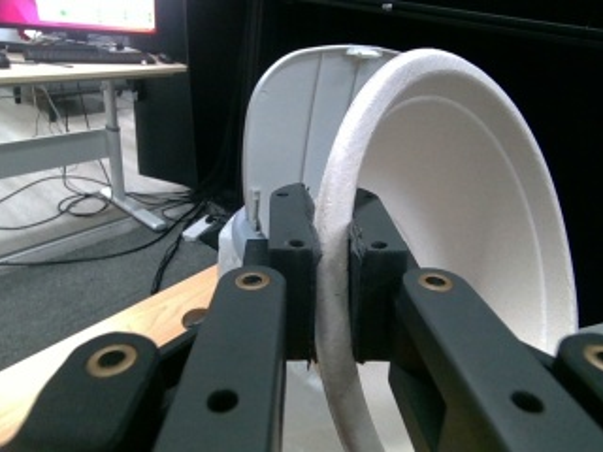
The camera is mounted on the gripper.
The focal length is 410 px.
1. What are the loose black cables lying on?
The floor
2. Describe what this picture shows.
A dark two-fingered gripper holds a white bowl by its rim in front of a pale open-lidded container, with a desk, a lit screen and loose cables in the background.
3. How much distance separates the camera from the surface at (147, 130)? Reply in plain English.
It's about 1.95 meters away.
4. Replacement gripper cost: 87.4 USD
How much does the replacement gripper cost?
The replacement gripper costs 87.4 USD.
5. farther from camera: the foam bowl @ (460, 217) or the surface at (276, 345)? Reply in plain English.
The foam bowl @ (460, 217), by depth.
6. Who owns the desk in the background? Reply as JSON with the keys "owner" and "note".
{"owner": null, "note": "The photo can't show who owns the desk."}
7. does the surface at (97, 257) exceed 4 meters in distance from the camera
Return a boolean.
False
